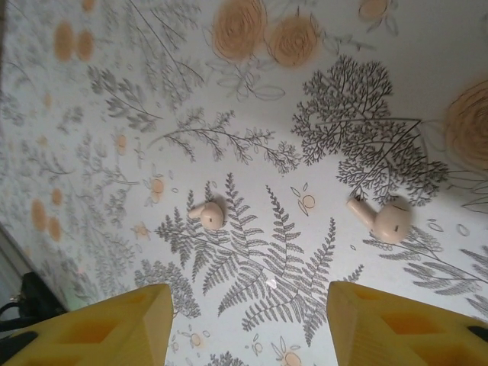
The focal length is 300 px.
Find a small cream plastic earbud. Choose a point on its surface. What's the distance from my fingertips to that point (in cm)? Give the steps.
Where the fingertips would meet: pixel (250, 296), depth ≈ 9.3 cm
Small cream plastic earbud: pixel (209, 213), depth ≈ 19.4 cm
Forward = object depth − fingertip depth = 19.4 − 9.3 = 10.1 cm
Right of the fingertips ≈ -2.5 cm
Down from the fingertips ≈ -1.6 cm
Straight-line distance = √(forward² + right² + down²) = √(10.1² + (-2.5)² + (-1.6)²) = 10.5 cm
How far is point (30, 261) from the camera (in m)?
0.38
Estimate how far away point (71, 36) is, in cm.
29.1
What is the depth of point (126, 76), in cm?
24.8
